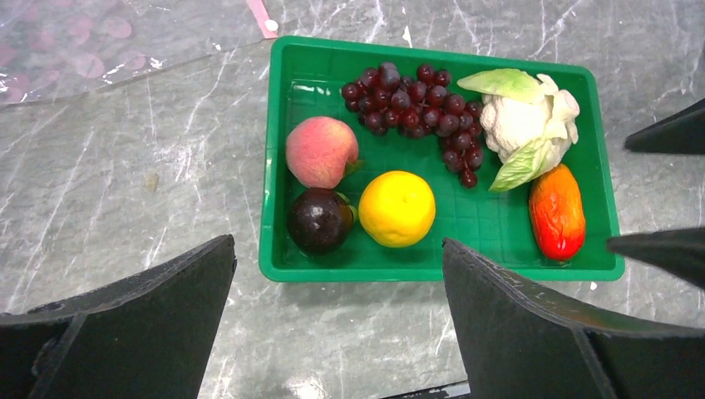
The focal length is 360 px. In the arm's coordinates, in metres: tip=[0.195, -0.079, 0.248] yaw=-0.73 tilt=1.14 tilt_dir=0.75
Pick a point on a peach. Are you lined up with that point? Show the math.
Peach: pixel (322, 141)
Going straight down, the gripper lands at: (309, 268)
Gap right in the image ~ 0.006 m
Gap up in the image ~ 0.116 m
Image right, in the arm's axes = (cos(yaw), sin(yaw)) = (cos(-0.73), sin(-0.73)) = (0.745, -0.667)
Image up, in the arm's axes = (-sin(yaw), cos(yaw)) = (0.667, 0.745)
Move = gap right * image right + gap up * image up = 0.006 * (0.745, -0.667) + 0.116 * (0.667, 0.745) = (0.082, 0.082) m
Target = tip + move = (0.195, -0.079) + (0.082, 0.082) = (0.277, 0.003) m
Distance to move = sqrt(0.082**2 + 0.082**2) = 0.116 m
Lined up (within 0.02 m)? 0.116 >= 0.02, so no
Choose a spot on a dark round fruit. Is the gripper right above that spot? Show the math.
Dark round fruit: pixel (441, 79)
Going straight down, the gripper lands at: (309, 268)
Gap right in the image ~ 0.135 m
Gap up in the image ~ 0.204 m
Image right, in the arm's axes = (cos(yaw), sin(yaw)) = (cos(-0.73), sin(-0.73)) = (0.745, -0.667)
Image up, in the arm's axes = (-sin(yaw), cos(yaw)) = (0.667, 0.745)
Move = gap right * image right + gap up * image up = 0.135 * (0.745, -0.667) + 0.204 * (0.667, 0.745) = (0.237, 0.062) m
Target = tip + move = (0.195, -0.079) + (0.237, 0.062) = (0.432, -0.017) m
Distance to move = sqrt(0.237**2 + 0.062**2) = 0.245 m
Lined up (within 0.02 m)? 0.245 >= 0.02, so no
